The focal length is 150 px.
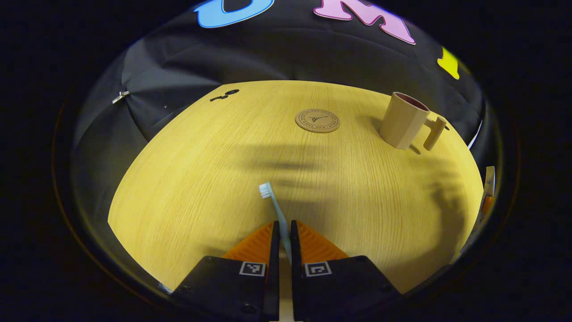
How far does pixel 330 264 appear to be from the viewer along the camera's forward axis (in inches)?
2.46

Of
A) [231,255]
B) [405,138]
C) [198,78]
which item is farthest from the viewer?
[198,78]

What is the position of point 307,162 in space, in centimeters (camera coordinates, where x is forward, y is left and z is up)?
(21.1, -3.3, 0.2)

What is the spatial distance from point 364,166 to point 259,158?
166 millimetres

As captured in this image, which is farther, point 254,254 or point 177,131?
point 177,131

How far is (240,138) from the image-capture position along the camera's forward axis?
10.10 inches

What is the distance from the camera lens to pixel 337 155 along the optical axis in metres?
0.22

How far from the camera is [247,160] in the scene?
21.9cm

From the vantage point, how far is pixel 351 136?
24.4 cm

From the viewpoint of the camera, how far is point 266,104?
13.50 inches

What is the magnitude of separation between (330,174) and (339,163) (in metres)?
0.03

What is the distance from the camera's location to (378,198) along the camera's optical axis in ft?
0.53

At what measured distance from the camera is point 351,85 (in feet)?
1.40

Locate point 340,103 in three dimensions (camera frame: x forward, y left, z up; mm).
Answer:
(328, -144, 179)

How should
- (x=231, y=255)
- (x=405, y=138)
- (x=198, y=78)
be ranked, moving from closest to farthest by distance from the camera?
(x=231, y=255)
(x=405, y=138)
(x=198, y=78)

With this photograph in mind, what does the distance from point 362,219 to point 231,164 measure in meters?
0.21

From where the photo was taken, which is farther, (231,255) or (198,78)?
(198,78)

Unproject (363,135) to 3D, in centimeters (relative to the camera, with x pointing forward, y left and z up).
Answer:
(24.5, -15.2, 6.2)

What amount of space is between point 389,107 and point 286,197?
0.26 metres

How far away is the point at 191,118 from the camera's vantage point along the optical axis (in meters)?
0.33

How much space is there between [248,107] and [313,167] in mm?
259

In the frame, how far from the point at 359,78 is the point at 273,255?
595 mm

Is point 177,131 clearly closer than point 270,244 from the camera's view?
No
